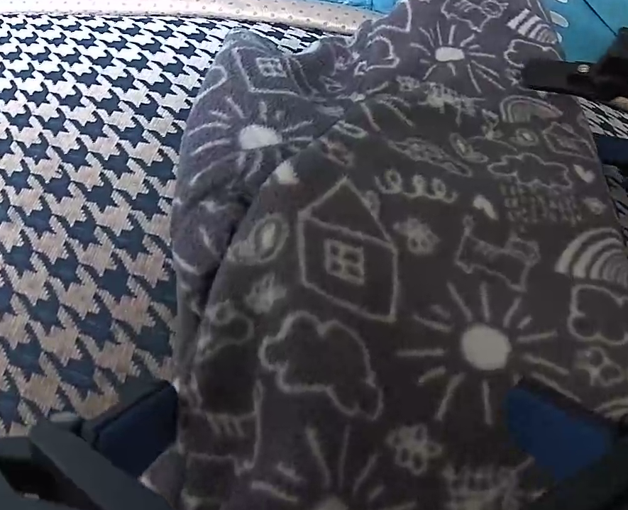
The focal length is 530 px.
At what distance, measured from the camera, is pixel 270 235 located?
0.554 ft

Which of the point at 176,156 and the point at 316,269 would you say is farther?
the point at 176,156

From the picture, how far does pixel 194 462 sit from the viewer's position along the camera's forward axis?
0.441 ft

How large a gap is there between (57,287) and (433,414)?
6.16 inches

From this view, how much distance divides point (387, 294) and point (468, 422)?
0.049 m

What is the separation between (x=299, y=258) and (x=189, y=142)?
71 millimetres

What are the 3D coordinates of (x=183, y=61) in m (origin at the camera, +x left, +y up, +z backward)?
(0.083, 0.121, -0.311)

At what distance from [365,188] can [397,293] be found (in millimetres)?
42

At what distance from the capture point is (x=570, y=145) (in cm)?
24.7

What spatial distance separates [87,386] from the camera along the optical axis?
7.06 inches

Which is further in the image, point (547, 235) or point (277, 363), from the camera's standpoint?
point (547, 235)

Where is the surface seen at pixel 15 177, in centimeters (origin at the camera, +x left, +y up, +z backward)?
(15.2, 3.9, -23.8)

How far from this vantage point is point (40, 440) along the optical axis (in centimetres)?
8.0

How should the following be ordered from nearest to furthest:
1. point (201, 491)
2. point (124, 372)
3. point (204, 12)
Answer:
1. point (201, 491)
2. point (124, 372)
3. point (204, 12)

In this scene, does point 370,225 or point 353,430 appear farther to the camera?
point 370,225

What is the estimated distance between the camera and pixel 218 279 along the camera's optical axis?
0.533 feet

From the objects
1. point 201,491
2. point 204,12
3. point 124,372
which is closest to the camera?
point 201,491

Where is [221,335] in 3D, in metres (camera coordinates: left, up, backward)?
(0.027, -0.023, -0.152)

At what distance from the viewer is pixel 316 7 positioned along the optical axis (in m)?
0.360

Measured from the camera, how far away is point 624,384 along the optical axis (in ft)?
0.539

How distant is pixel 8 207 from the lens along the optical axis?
22.5cm

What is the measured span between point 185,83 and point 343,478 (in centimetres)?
24.4

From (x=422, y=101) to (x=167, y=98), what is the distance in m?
0.144
